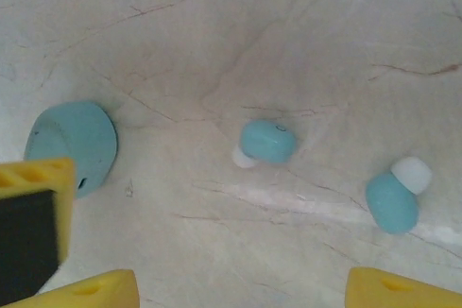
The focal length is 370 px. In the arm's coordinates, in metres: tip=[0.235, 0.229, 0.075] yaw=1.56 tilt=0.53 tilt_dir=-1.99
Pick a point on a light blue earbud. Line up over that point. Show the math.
Light blue earbud: at (267, 142)
Where the gripper would land: (317, 198)
Offset right in the picture ≈ -0.016 m
Offset up in the picture ≈ 0.024 m
Picture right, in the arm's axes = (cos(yaw), sin(yaw)) = (cos(1.56), sin(1.56)) = (0.011, 1.000)
Picture up, in the arm's axes = (-sin(yaw), cos(yaw)) = (-1.000, 0.011)
Move = offset right * picture right + offset up * picture up = -0.016 * (0.011, 1.000) + 0.024 * (-1.000, 0.011) = (-0.024, -0.016) m
New position = tip + move = (0.235, 0.229) + (-0.024, -0.016) = (0.211, 0.213) m
Length of the move = sqrt((-0.024)^2 + (-0.016)^2) = 0.029 m
Lined up to begin with (within 0.02 m)? 0.029 >= 0.02, so no
